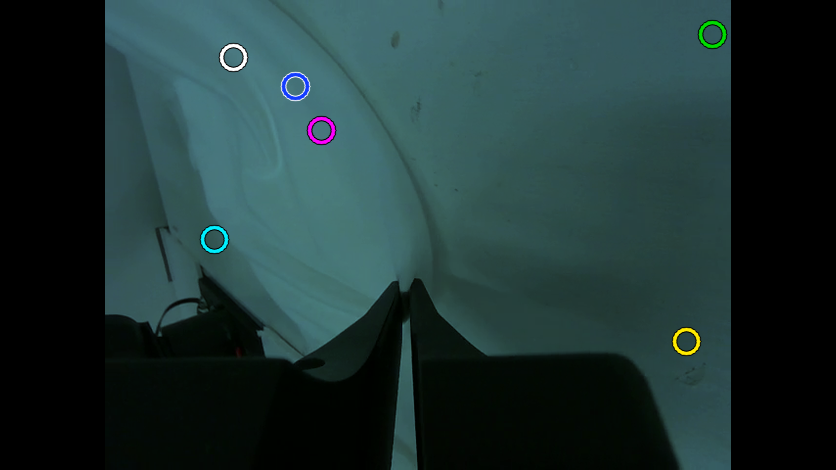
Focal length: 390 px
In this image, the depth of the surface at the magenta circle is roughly 18.6 cm.
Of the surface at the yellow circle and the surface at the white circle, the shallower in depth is the surface at the yellow circle.
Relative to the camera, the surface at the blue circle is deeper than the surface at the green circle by 11.1 cm.
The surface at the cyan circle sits 40.1 cm from the camera.
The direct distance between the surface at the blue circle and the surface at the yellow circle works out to 19.0 cm.
